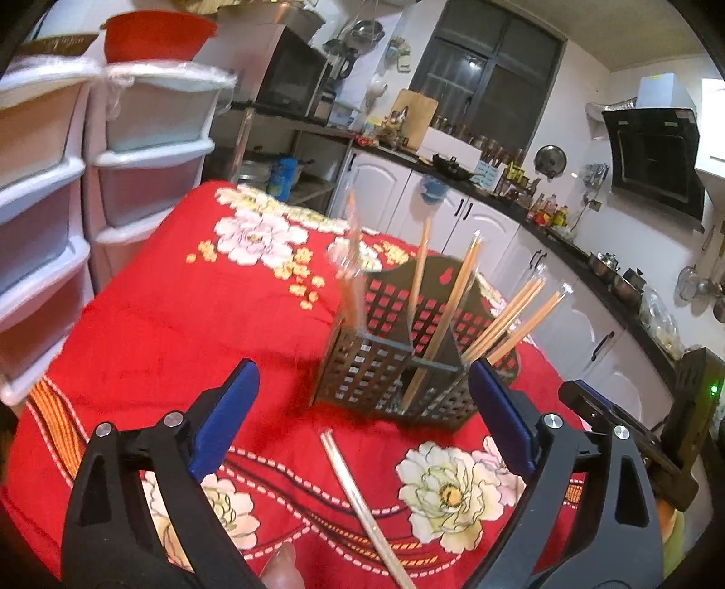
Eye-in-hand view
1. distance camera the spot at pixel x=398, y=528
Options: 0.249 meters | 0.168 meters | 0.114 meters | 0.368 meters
0.168 meters
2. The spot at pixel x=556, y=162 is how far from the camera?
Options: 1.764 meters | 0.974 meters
1.764 meters
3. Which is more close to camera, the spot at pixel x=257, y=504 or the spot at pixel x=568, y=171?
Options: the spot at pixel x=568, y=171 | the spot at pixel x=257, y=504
the spot at pixel x=257, y=504
